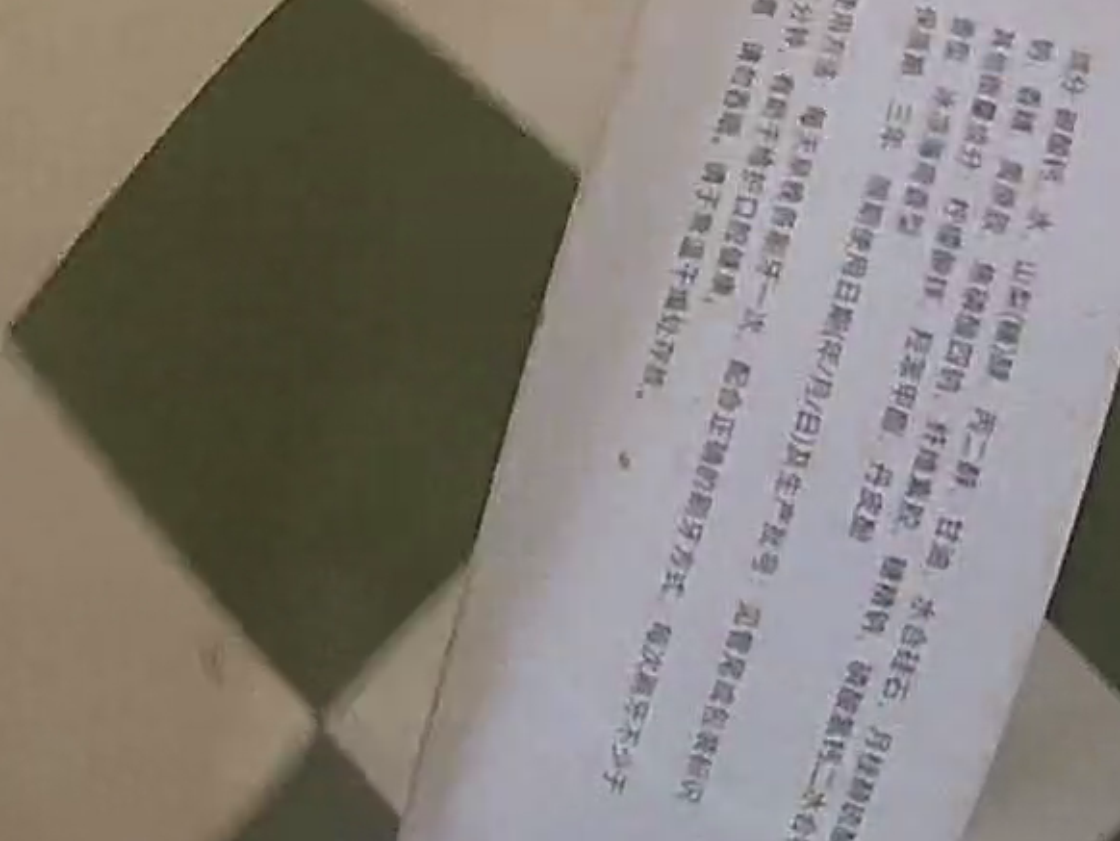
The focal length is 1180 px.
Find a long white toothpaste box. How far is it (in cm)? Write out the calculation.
Position in the image: (768, 657)
Opposite edges: (439, 679), (965, 835)
Span in pixels = sqrt((965 - 439)^2 + (835 - 679)^2) = 549 px
Real span: about 4.5 cm
Distance = focal length * real span / span in pixels = 1180 * 4.5 / 549 = 9.7 cm
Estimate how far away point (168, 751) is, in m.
0.167
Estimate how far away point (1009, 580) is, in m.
0.088
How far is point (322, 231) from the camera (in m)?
0.162
